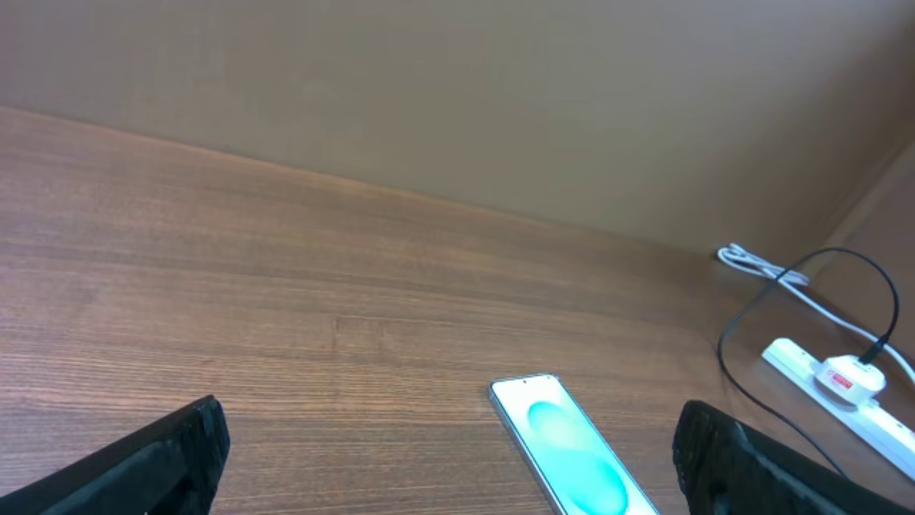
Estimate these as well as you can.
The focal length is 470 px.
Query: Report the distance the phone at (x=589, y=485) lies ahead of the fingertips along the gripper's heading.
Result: 140mm
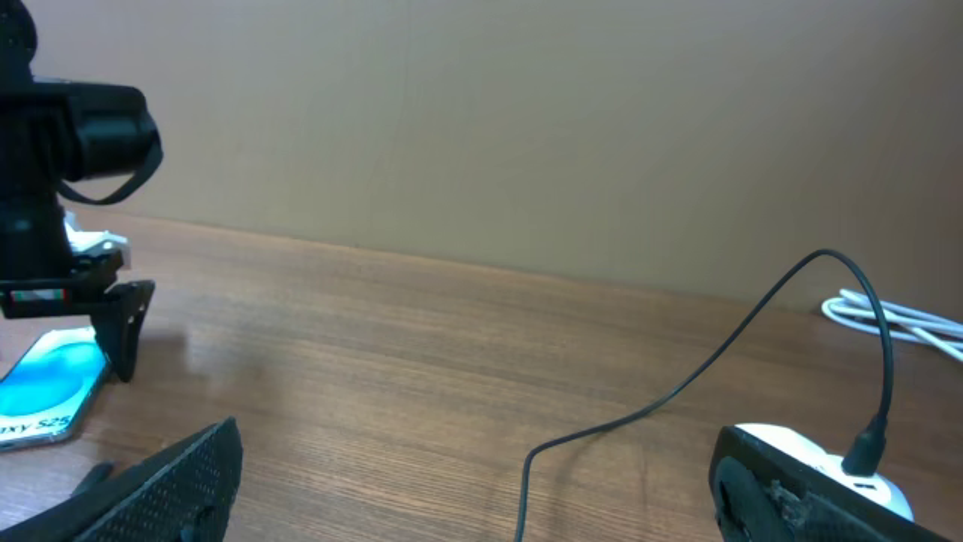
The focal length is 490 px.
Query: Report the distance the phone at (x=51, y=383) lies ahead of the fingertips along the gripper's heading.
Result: 226mm
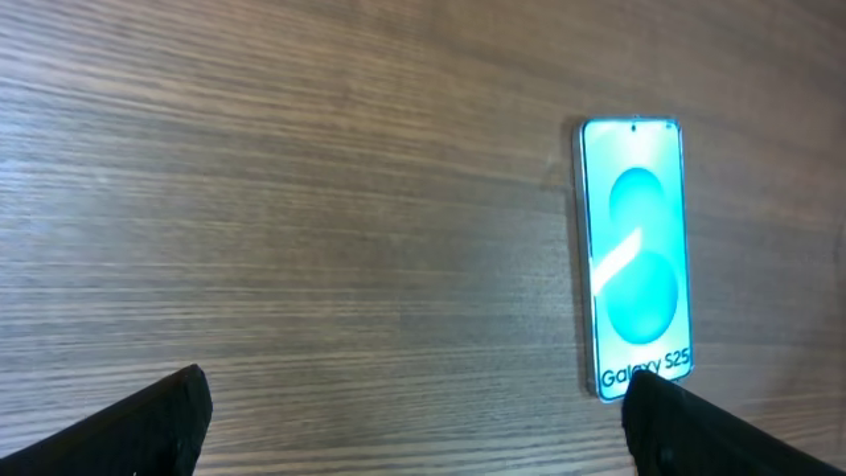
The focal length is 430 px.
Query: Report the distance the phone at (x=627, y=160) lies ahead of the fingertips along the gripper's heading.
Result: 146mm
